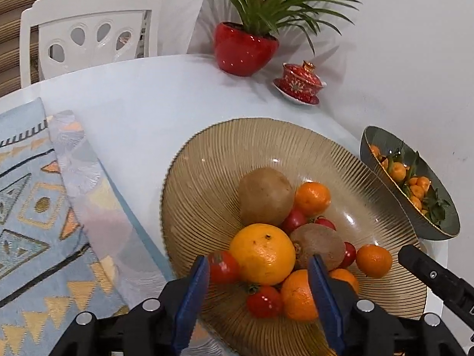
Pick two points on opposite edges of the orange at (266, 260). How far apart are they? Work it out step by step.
True span ≈ 5.3 cm
Edge pixels: (250, 225), (277, 283)
Apparent span = √((277 − 250)² + (283 − 225)²) = 64 px
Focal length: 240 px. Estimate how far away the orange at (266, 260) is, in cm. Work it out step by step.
Depth = focal length × true span ÷ apparent span = 240 × 5.3 ÷ 64 = 19.9 cm
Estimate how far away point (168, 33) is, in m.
0.526
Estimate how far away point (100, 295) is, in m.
0.139
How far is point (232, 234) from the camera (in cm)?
23.2
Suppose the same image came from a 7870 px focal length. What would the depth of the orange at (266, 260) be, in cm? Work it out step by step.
Depth = focal length × true span ÷ apparent span = 7870 × 5.3 ÷ 64 = 651.7 cm
